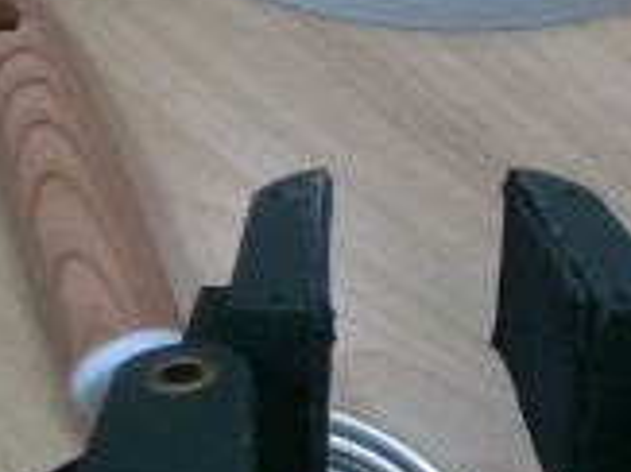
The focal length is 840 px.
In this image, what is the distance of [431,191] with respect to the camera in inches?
6.80

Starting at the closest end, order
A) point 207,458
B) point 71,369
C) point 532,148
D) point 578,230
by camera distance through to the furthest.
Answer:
point 207,458, point 578,230, point 71,369, point 532,148

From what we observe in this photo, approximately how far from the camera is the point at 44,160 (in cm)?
15.9

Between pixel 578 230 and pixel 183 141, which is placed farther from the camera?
pixel 183 141

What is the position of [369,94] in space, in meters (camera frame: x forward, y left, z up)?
(0.190, -0.013, 0.032)

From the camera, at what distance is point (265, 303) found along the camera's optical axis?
76 mm

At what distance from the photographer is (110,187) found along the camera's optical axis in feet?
0.51

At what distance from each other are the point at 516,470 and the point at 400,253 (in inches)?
1.86

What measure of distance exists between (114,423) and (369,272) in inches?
3.93

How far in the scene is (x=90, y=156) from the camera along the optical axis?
161 mm

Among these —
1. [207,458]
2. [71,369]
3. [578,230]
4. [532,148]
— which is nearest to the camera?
[207,458]

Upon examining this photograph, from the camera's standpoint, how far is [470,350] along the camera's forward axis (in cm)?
15.1

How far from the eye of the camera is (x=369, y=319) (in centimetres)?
15.6

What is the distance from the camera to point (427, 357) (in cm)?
15.0

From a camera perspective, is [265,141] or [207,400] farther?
[265,141]

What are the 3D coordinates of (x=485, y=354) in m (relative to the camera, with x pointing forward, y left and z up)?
(0.150, -0.031, -0.021)

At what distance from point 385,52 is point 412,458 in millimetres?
100

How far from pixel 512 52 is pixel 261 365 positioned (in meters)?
0.14

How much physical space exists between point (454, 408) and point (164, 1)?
12.9 cm

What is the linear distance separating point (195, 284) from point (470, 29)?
0.09 m

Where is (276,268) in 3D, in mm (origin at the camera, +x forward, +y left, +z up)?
(82, 4, -3)

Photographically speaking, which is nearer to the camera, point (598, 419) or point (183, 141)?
point (598, 419)

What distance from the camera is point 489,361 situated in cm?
14.9
